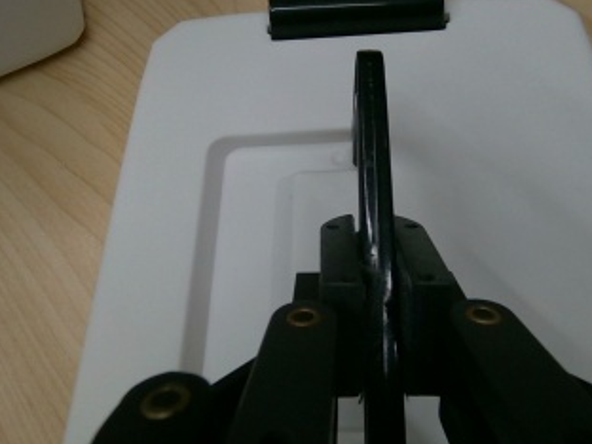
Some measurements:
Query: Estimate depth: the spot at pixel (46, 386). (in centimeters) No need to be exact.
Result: About 17 cm.
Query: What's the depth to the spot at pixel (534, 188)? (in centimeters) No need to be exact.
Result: Maybe 15 cm.
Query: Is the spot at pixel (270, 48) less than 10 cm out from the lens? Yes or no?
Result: No
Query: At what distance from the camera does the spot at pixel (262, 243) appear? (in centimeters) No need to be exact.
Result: Somewhere near 16 cm.
